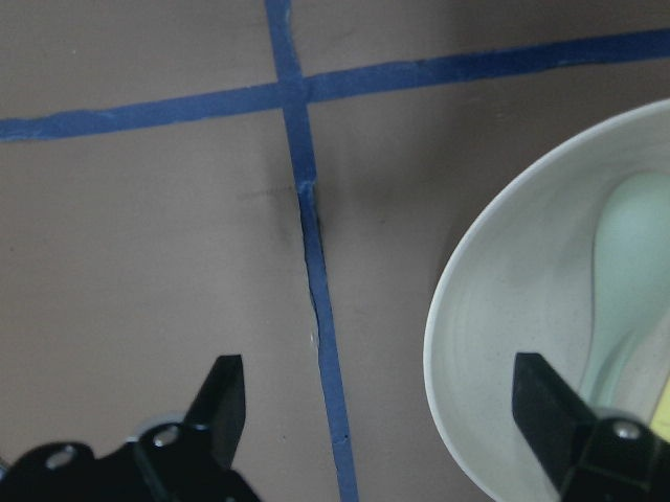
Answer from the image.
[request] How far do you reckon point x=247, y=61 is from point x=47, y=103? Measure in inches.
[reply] 3.4in
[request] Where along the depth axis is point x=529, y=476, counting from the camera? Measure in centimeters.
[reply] 24.5cm
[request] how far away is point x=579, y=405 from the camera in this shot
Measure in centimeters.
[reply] 11.2cm
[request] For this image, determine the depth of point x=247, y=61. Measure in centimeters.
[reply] 18.9cm
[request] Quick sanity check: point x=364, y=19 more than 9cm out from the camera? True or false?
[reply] True
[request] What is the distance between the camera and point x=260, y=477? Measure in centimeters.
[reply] 26.3cm
